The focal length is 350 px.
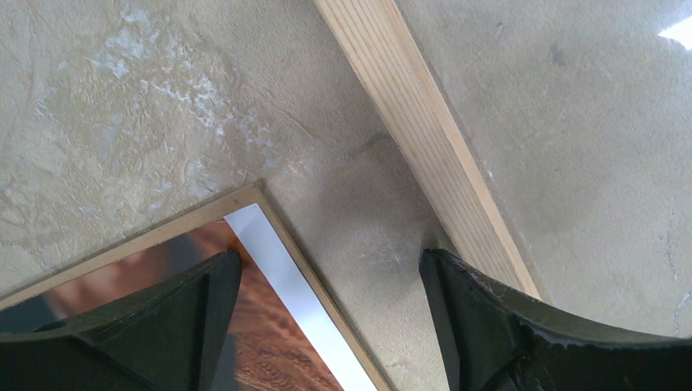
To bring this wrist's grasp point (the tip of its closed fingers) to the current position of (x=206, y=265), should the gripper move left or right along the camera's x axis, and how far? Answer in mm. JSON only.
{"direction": "left", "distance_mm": 43}

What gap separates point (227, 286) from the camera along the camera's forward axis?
133mm

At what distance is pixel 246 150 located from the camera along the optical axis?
0.136 m

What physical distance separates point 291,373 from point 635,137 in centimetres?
18.4

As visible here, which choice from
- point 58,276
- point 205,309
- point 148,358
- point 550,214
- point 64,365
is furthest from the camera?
point 58,276

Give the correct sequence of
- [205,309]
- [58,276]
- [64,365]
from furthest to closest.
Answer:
[58,276] → [205,309] → [64,365]

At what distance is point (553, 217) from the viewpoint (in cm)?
14.0

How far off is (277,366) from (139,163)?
118 millimetres

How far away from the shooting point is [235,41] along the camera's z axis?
119 millimetres

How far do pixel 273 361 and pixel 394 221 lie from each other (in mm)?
100

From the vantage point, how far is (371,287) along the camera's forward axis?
0.160 metres

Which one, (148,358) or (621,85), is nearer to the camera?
(148,358)

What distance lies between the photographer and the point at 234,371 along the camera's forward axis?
0.184 metres

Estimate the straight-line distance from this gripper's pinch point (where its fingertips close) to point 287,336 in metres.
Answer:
0.052

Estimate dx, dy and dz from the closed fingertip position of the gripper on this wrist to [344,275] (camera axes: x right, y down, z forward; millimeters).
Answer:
(5, 10, 10)

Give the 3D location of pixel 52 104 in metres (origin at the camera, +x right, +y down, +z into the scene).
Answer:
(-0.114, -0.036, 0.132)

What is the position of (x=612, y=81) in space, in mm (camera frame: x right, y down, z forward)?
(88, -40, 117)

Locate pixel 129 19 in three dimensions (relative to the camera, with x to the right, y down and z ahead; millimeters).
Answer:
(-76, -61, 118)

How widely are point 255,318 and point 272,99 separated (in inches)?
4.01

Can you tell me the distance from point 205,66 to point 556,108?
12.4 centimetres

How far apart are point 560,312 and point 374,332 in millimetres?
105

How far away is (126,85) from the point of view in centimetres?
12.7

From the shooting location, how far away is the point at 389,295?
0.530 feet

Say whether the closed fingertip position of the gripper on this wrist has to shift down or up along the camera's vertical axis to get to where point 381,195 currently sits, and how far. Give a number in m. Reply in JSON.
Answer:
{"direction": "up", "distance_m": 0.026}

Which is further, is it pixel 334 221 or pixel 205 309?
pixel 334 221

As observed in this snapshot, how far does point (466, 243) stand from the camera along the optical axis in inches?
5.58
